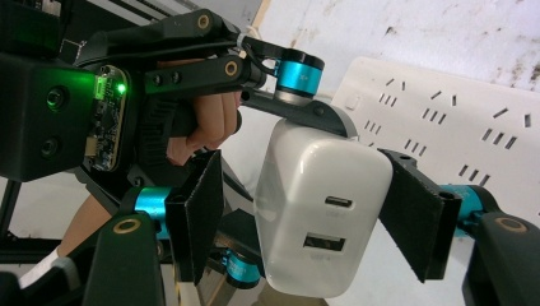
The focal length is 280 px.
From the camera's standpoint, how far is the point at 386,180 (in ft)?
0.207

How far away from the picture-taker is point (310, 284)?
0.068 m

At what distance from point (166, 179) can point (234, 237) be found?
41 millimetres

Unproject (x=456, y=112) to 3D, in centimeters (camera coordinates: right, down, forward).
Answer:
(12.4, -2.6, 18.3)

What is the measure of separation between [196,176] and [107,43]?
0.066 metres

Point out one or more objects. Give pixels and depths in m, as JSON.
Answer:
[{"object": "white charger block", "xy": [322, 207], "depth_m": 0.063}]

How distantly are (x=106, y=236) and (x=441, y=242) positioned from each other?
0.087 m

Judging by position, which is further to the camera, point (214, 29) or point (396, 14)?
point (396, 14)

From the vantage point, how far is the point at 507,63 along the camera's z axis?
191 millimetres

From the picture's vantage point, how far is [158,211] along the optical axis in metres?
0.083

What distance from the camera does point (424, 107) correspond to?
0.201 metres

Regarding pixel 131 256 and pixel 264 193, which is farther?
pixel 264 193

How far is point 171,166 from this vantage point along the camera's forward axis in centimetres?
12.8

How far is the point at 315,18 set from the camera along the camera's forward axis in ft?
1.268

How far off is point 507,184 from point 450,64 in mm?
114

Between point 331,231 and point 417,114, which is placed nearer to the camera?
point 331,231

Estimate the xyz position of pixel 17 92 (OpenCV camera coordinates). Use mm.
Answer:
(-74, -18, 80)

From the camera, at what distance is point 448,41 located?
0.748 ft
